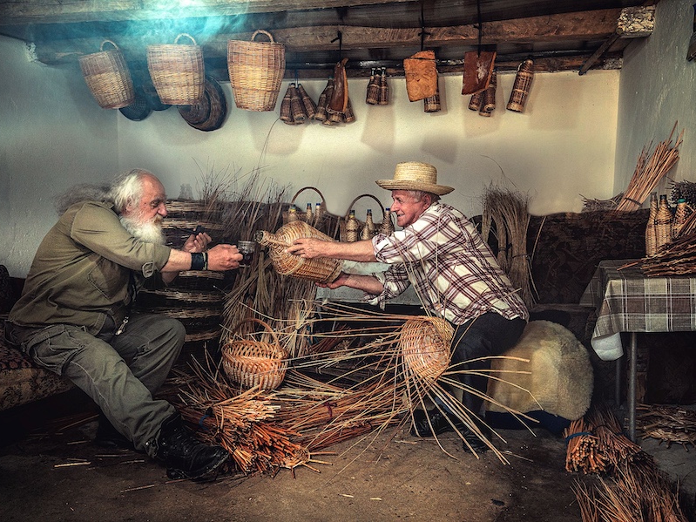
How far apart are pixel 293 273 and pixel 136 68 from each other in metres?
3.37

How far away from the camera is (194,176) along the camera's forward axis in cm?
591

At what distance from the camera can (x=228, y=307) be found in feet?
12.7

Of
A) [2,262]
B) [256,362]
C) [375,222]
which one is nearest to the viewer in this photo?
[256,362]

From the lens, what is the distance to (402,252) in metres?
2.98

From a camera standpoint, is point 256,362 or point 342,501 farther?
point 256,362

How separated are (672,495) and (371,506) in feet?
3.75

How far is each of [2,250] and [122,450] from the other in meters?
2.29

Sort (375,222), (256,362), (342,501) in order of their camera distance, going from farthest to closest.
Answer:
(375,222)
(256,362)
(342,501)

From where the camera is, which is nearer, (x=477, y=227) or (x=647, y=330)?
(x=647, y=330)

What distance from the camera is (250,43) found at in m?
3.73

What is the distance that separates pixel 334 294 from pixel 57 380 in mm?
3143

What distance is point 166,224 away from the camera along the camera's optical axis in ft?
12.0

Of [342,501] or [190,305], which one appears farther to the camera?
[190,305]

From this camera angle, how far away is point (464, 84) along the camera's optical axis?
4455 millimetres

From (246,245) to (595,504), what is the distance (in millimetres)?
1970

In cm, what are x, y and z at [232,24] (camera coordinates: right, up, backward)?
(-91, 185, -454)

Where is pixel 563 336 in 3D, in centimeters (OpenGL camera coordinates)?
(115, -41, -314)

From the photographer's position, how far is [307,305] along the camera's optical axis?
3.93m

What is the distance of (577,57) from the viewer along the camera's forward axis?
512 cm

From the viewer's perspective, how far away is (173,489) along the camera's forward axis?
94.8 inches

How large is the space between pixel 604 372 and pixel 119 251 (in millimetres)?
2859

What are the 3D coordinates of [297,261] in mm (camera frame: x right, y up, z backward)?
(-252, -4, -2902)
